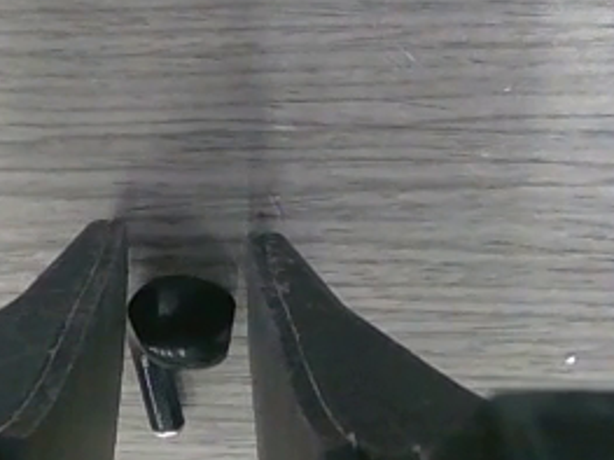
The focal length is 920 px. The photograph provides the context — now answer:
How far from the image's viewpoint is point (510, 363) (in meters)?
0.160

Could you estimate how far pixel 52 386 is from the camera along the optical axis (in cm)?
8.4

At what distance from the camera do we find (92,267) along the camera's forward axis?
0.125 metres

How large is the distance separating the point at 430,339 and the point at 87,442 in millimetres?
72

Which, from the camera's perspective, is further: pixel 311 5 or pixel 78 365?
pixel 311 5

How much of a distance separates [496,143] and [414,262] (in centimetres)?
2.3

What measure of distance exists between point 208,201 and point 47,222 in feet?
0.090

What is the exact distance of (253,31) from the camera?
13.8cm

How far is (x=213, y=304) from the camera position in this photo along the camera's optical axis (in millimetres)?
151

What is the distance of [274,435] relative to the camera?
101 millimetres

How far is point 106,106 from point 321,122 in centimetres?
3.4

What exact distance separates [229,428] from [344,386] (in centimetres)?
8.3

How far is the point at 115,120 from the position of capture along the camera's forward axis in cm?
14.3

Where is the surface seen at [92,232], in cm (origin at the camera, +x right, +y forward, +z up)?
(-3.4, 14.2, 0.0)

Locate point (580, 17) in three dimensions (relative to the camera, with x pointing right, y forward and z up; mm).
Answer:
(40, 137, 31)

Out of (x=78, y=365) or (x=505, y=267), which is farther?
(x=505, y=267)

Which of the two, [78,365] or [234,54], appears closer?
[78,365]

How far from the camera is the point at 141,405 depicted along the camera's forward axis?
0.537 feet

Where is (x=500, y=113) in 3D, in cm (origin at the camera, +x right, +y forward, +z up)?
(2.9, 14.3, 1.8)

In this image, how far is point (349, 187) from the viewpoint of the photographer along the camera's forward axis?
0.483 ft

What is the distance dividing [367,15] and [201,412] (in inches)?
2.95
